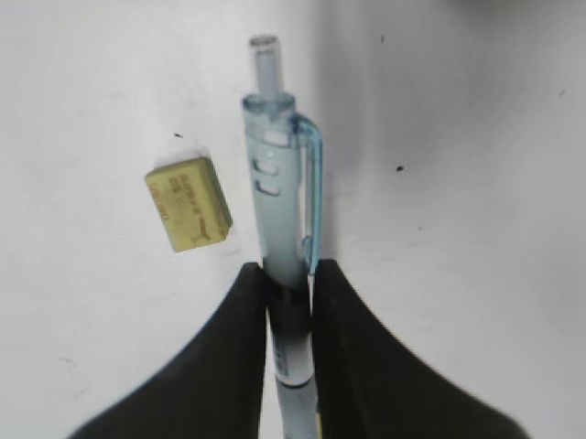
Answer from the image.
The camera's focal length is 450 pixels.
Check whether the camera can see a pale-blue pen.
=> Yes
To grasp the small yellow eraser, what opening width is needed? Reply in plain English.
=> The small yellow eraser: about 1.0 inches.
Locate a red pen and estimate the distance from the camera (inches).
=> No red pen in view, so I can't say.
